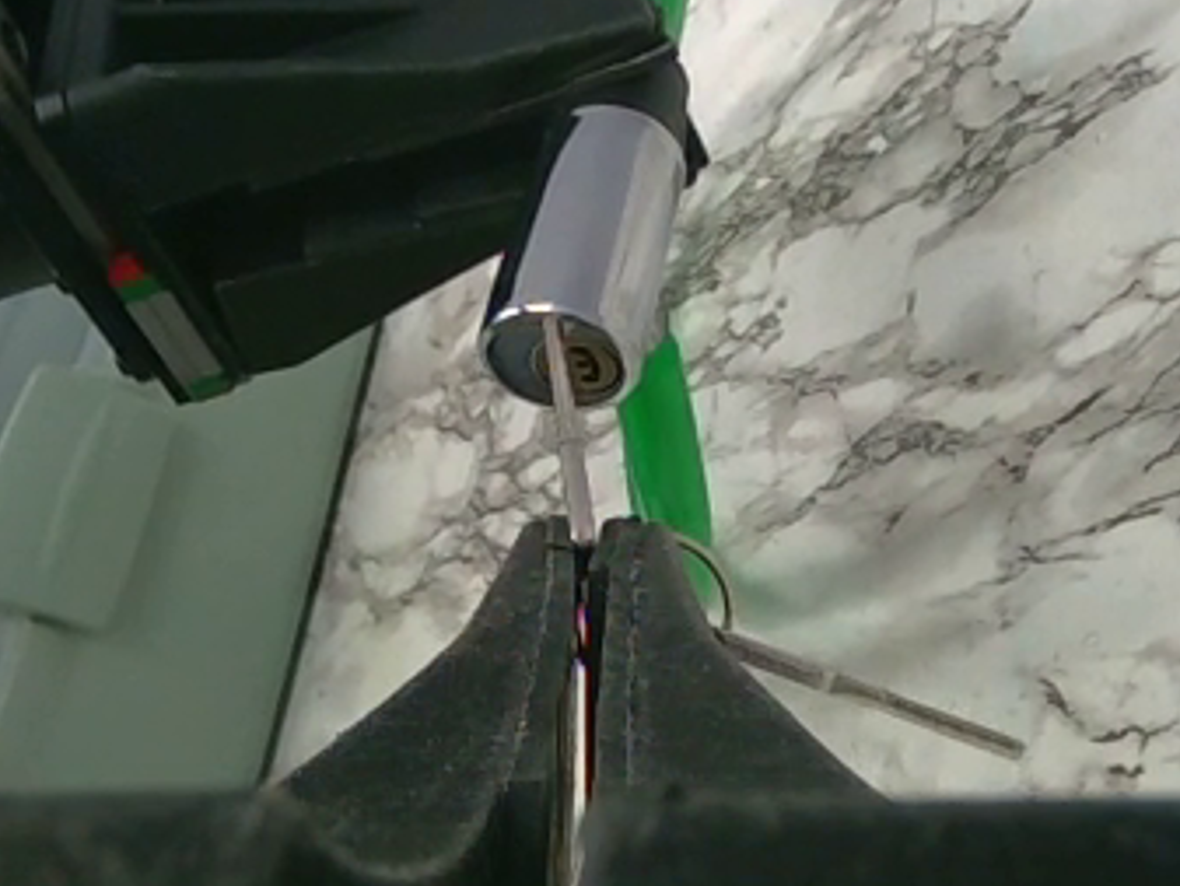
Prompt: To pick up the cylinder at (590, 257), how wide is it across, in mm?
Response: 19 millimetres.

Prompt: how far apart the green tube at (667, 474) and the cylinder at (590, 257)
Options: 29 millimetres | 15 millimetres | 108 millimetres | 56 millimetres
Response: 56 millimetres

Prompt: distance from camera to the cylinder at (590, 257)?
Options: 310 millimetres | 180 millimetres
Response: 180 millimetres

